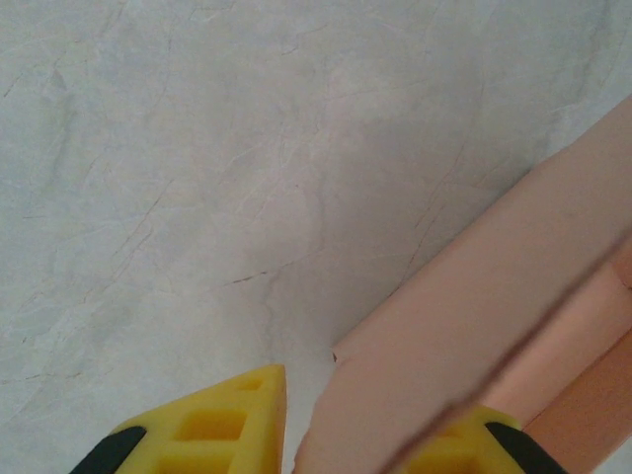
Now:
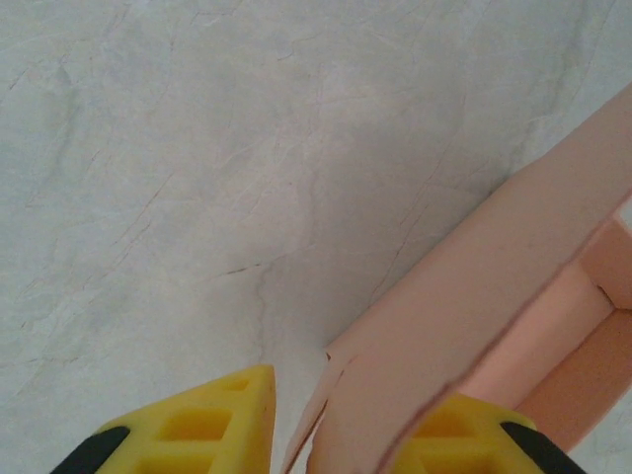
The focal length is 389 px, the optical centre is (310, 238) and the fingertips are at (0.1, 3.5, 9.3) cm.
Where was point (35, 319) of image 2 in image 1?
[36, 334]
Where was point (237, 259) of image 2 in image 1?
[243, 267]
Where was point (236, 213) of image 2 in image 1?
[241, 219]
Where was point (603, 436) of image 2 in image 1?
out of view
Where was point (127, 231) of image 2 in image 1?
[128, 240]
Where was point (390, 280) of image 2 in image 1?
[405, 286]
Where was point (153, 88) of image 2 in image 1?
[151, 90]
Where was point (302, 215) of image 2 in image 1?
[310, 219]
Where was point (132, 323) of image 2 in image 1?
[136, 336]
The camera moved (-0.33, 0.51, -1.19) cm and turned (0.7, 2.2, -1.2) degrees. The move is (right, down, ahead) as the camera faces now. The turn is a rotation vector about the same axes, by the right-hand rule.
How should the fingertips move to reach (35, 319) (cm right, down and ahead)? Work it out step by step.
Same point in image 1: (36, 334)
Lens distortion: small
Corrected for the turn = (36, 334) rotated by (-0.7, -2.2, 1.2) degrees = (10, 336)
Disparity in x = 10 − 35 = -25 px
Pixels from centre = 10 − 310 = -300 px
Depth = (focal length × move right − pixels from centre × move ahead) ÷ disparity = (389 × (-0.33) − (-300) × (-1.19)) ÷ (-25) = (-128.37 − 357) ÷ (-25) = -485.37 ÷ (-25) = 19.4 cm
Right of the camera ≈ -13.9 cm
Down from the camera ≈ 4.1 cm
From the fingertips = (right, down, depth) − fingertips = (-13.9, 4.1, 19.4) − (0.1, 3.5, 9.3) = (-14.0, 0.6, 10.1) cm
Would the fingertips close on that exact spot? no
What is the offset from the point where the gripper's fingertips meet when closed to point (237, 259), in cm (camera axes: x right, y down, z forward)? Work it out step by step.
Same point in image 1: (243, 267)
Lens distortion: small
Corrected for the turn = (243, 267) rotated by (-0.7, -2.2, 1.2) degrees = (227, 270)
Disparity in y = 270 − 259 = 11 px
Pixels from centre = 270 − 238 = 32 px
Depth = (focal length × move down − pixels from centre × move ahead) ÷ disparity = (389 × 0.51 − 32 × (-1.19)) ÷ 11 = (198.39 − (-38.08)) ÷ 11 = 236.47 ÷ 11 = 21.5 cm
Right of the camera = (x − centre x) × depth ÷ focal length = (237 − 310) × 21.5 ÷ 389 = -4.0 cm
Down from the camera = (y − centre y) × depth ÷ focal length = (259 − 238) × 21.5 ÷ 389 = 1.2 cm
From the fingertips = (right, down, depth) − fingertips = (-4.0, 1.2, 21.5) − (0.1, 3.5, 9.3) = (-4.1, -2.3, 12.2) cm
Would the fingertips close on that exact spot? no
